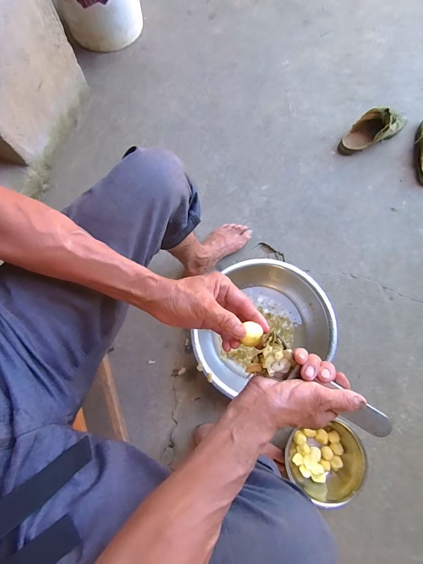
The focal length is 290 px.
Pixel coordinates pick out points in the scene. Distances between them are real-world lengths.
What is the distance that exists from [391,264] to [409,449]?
0.507m

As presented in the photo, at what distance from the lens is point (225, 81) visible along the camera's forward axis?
1013 mm

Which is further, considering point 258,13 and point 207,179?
point 258,13

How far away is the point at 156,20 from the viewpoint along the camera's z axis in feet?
3.582

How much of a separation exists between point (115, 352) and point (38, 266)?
50.8 centimetres

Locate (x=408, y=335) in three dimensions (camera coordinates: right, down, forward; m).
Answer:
(0.556, 0.151, 0.816)

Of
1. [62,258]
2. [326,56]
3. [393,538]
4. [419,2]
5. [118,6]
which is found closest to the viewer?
[62,258]

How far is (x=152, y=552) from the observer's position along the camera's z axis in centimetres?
25.4

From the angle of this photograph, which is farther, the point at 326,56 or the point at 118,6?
the point at 326,56

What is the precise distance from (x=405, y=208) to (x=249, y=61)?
0.743 metres

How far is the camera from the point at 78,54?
1.050m

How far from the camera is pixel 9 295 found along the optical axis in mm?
367

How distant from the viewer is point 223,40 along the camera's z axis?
1.048 metres

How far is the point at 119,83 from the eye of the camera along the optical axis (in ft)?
3.383

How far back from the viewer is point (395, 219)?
2.992ft

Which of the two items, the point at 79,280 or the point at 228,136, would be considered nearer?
the point at 79,280

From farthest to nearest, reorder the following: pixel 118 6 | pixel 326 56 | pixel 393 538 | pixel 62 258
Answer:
1. pixel 326 56
2. pixel 118 6
3. pixel 393 538
4. pixel 62 258

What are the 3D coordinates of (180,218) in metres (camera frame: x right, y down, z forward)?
(-0.047, -0.097, 0.446)

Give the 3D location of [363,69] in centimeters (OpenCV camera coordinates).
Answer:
(55.3, -77.4, 104.9)

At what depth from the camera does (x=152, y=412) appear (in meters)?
0.767

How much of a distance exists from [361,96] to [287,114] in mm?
283

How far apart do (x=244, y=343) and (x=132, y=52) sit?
1.190 m

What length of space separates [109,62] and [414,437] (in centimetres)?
154.7
